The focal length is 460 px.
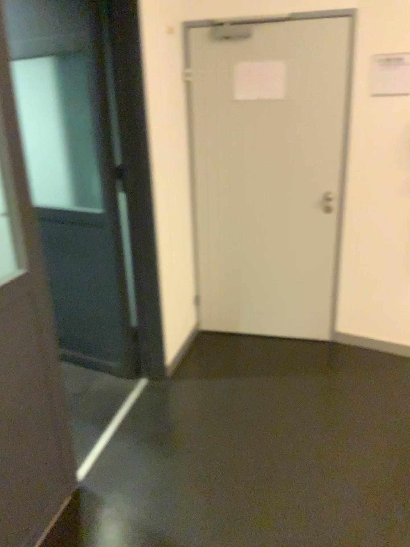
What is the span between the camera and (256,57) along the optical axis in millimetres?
2717

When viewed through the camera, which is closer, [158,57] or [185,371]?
[158,57]

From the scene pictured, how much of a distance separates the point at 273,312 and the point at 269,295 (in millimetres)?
131

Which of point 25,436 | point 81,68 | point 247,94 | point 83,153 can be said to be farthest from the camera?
point 247,94

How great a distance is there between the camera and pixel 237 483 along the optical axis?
2.03 m

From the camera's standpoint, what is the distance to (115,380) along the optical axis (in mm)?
2811

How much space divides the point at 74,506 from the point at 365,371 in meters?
1.78

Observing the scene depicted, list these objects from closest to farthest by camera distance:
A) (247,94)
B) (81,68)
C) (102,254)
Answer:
(81,68)
(102,254)
(247,94)

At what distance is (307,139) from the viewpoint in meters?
2.81

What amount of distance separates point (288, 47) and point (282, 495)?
7.68ft

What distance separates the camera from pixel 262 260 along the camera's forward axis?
10.3 ft

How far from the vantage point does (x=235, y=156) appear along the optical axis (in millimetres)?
2938

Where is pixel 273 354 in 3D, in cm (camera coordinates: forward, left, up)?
(305, -46, -57)

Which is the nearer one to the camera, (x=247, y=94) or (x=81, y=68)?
(x=81, y=68)

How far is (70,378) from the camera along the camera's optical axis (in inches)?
113

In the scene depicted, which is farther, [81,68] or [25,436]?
[81,68]

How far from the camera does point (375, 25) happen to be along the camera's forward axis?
249cm

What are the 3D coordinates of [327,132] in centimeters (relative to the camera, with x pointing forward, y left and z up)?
(277, -73, 81)

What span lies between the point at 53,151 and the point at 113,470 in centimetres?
184

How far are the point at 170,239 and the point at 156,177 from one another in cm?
43

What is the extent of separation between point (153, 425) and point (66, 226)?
1.20 meters

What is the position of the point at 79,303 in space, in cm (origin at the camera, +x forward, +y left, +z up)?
(278, 75, -22)

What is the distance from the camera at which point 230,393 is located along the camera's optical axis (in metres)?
2.66
